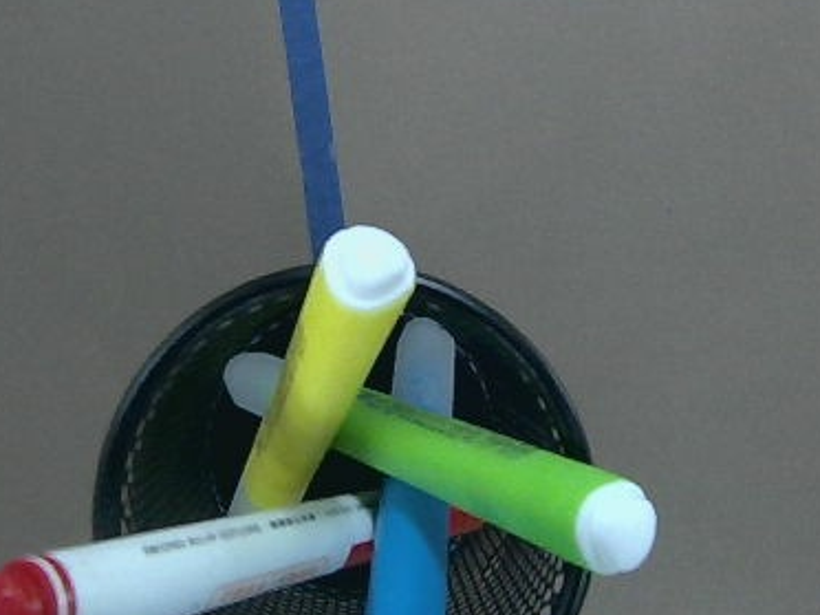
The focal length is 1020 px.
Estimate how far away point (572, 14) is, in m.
0.285
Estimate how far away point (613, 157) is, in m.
0.283
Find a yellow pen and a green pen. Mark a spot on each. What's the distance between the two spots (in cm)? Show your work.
Yellow pen: at (364, 274), depth ~ 16.1 cm
Green pen: at (580, 512), depth ~ 16.0 cm
Offset in the image plane ~ 5.1 cm
Depth offset = 16.1 - 16.0 = 0.1 cm
Straight-line distance = sqrt(offset in the image plane**2 + depth offset**2) = sqrt(5.1**2 + 0.1**2) = 5.1 cm
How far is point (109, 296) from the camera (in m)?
0.276
